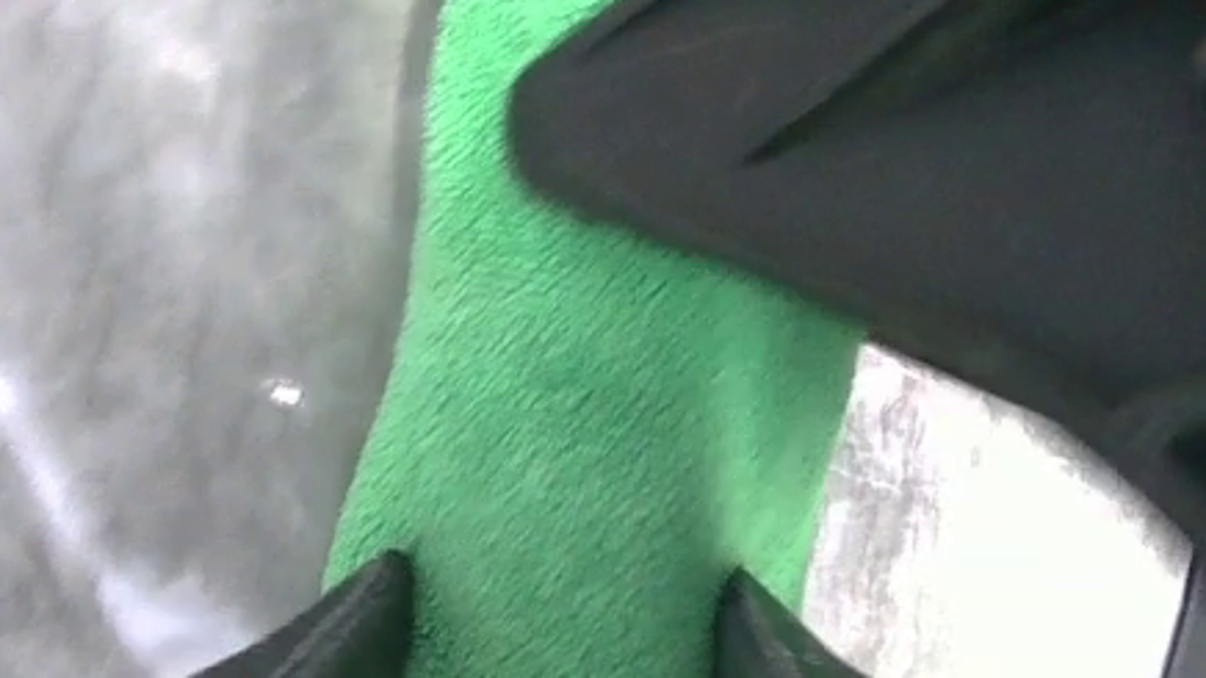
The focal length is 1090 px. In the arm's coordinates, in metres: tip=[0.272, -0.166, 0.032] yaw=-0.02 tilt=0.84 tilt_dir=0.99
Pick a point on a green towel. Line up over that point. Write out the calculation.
Green towel: pixel (612, 416)
Where the gripper would land: (556, 592)
Error right in the image ≈ 0.002 m
Error up in the image ≈ 0.025 m
Image right, in the arm's axes = (cos(yaw), sin(yaw)) = (cos(-0.02), sin(-0.02)) = (1.000, -0.020)
Image up, in the arm's axes = (-sin(yaw), cos(yaw)) = (0.020, 1.000)
Move = error right × image right + error up × image up = 0.002 × (1.000, -0.020) + 0.025 × (0.020, 1.000) = (0.003, 0.025) m
Target = tip + move = (0.272, -0.166) + (0.003, 0.025) = (0.275, -0.141) m
Length of the move = √(0.003² + 0.025²) = 0.025 m
Lined up to begin with (within 0.02 m)? 0.025 ≥ 0.02, so no
